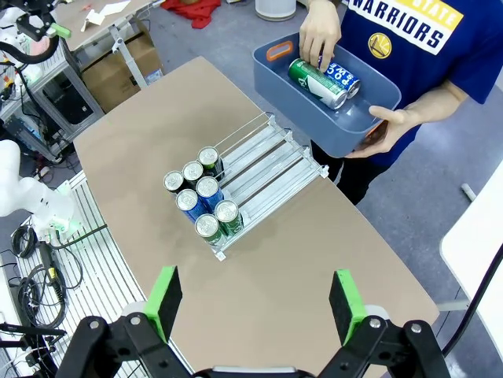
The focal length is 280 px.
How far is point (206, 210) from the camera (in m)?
0.693
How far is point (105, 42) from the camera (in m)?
1.875
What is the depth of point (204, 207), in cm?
68.2
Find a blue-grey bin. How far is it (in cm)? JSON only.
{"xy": [338, 130], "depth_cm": 47.8}
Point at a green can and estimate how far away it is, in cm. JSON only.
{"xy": [308, 76], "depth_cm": 55.4}
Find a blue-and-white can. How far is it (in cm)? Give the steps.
Location: (208, 189)
Edges: (201, 198), (218, 187)
Apparent size = √((218 − 201)² + (198 − 187)²) = 20 px
Actual size ≈ 4.6 cm
Distance from the camera = focal length × actual size ÷ apparent size = 280 × 4.6 ÷ 20 = 64.4 cm
